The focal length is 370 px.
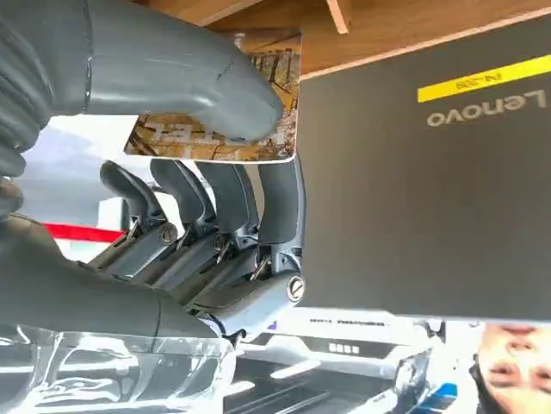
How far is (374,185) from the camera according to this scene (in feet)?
0.702

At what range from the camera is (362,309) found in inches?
7.39

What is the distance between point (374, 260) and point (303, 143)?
0.326ft

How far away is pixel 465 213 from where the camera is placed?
0.181 m

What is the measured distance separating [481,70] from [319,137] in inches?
3.97

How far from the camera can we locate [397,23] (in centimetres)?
14.0

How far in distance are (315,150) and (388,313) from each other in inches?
4.53

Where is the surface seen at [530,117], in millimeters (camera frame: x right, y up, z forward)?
(128, 45, 184)

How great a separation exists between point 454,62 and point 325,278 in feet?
0.487

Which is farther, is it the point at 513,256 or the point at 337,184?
the point at 337,184

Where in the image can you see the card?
[212,135]

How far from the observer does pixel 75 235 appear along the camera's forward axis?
109.2 cm

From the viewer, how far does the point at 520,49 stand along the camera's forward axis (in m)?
0.202

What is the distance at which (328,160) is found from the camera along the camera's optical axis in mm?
238

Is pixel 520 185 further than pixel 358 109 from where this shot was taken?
No

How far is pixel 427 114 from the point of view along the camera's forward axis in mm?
215

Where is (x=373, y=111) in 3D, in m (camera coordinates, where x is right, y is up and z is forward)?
(0.062, 0.060, 0.236)
